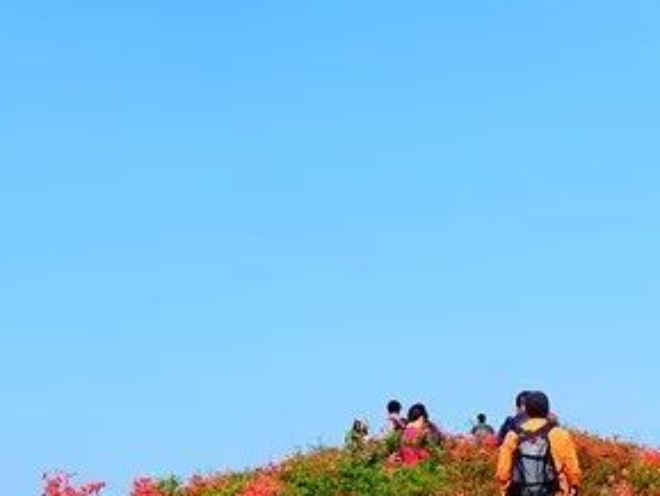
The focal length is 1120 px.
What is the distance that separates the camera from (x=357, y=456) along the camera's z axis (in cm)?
1807

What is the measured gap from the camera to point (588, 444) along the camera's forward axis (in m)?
19.6

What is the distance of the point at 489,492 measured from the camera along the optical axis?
15196 millimetres

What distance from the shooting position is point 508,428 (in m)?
11.9

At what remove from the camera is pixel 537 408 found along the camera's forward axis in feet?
37.6

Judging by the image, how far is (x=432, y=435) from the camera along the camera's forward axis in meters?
19.5
